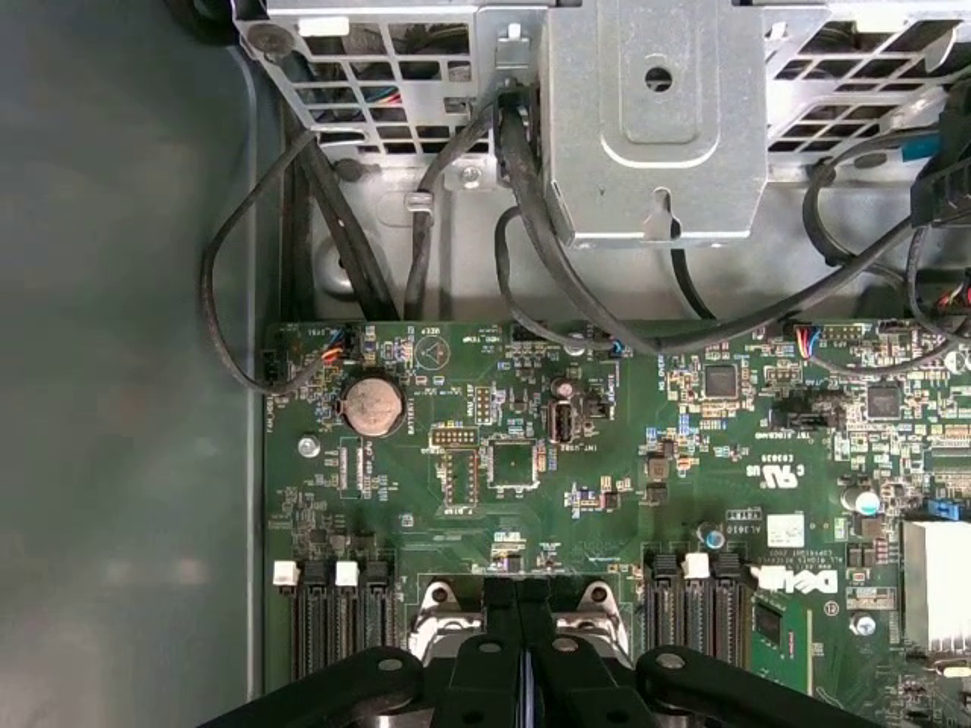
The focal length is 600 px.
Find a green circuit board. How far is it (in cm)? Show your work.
Pixel: (534, 458)
Endpoints: (266, 516), (900, 528)
Size in the image = √((900 − 266)² + (528 − 516)²) = 634 px
True size ≈ 22.5 cm
Distance from the camera = focal length × true size / size in the image = 600 × 22.5 / 634 = 21.3 cm
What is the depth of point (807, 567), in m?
0.211
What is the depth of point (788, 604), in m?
0.184
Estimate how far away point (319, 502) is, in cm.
21.3
